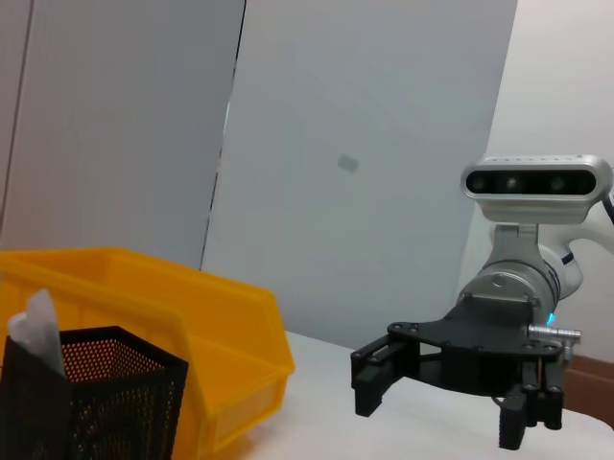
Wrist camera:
So how far is the point at (x=299, y=375) from the point at (x=602, y=310)?
Options: 59.2 centimeters | 216.2 centimeters | 113.2 centimeters | 31.0 centimeters
Answer: 216.2 centimeters
Is the point at (x=59, y=390) more in the foreground than the point at (x=602, y=310)?
Options: No | Yes
Answer: Yes
Could you estimate how far the point at (x=46, y=252) is from the camera?
Options: 33.7 centimeters | 74.8 centimeters | 50.2 centimeters
Answer: 50.2 centimeters
